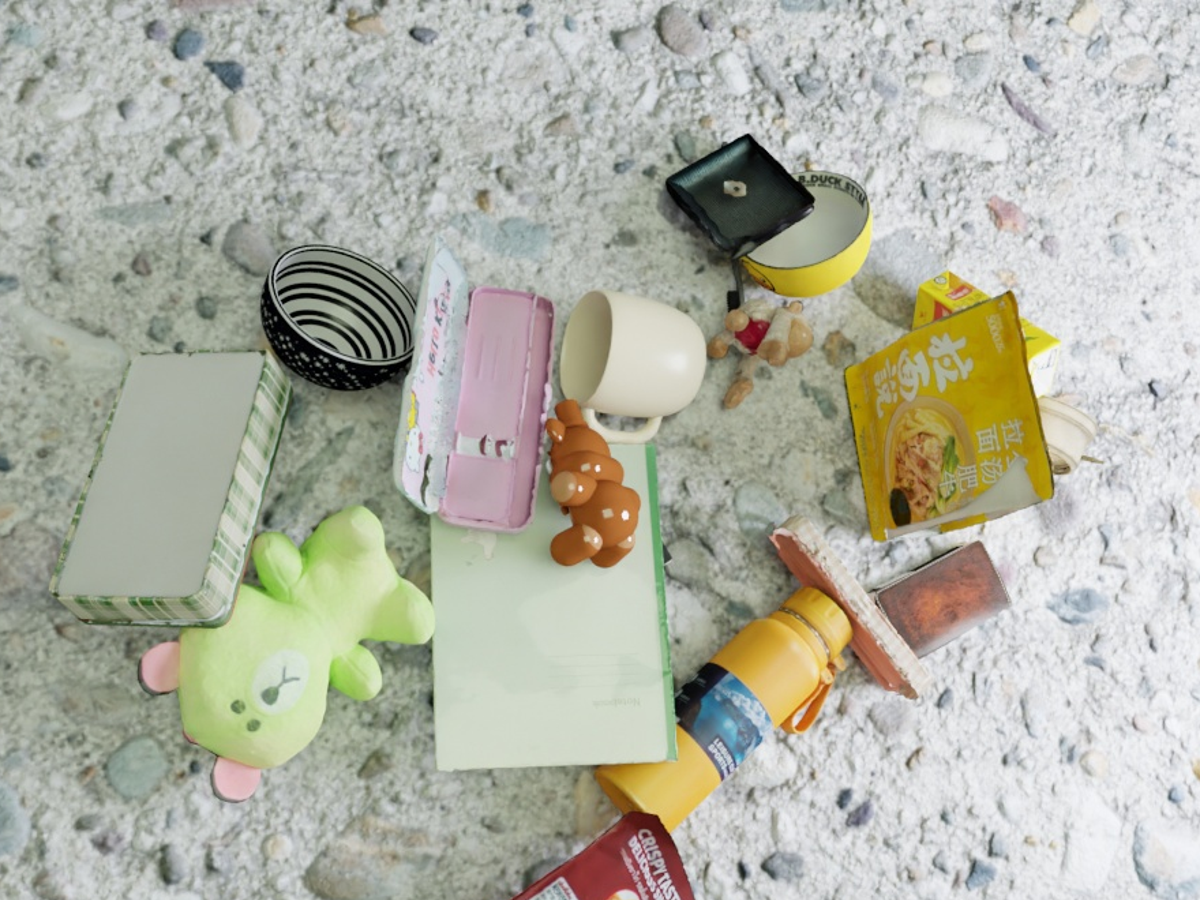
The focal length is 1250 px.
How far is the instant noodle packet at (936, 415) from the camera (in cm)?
101.9
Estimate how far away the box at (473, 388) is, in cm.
94.8
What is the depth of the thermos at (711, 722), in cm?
100.3
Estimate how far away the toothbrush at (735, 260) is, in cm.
109.9
